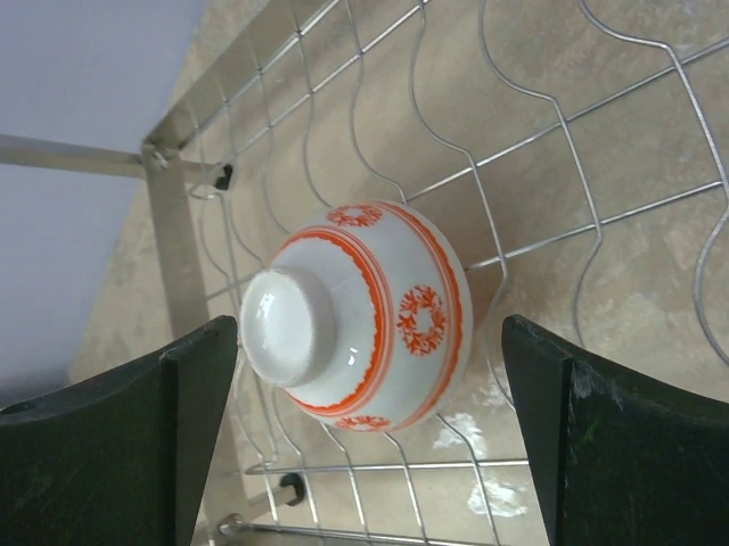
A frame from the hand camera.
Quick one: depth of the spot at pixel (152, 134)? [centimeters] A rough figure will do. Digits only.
31
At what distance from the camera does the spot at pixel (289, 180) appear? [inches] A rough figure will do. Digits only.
13
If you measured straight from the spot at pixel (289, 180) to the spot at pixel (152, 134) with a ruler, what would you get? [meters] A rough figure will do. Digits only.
0.10
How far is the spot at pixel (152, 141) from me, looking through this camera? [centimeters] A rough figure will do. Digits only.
32
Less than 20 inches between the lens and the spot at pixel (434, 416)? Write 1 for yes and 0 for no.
1
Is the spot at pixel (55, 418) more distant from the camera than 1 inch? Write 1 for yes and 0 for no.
1
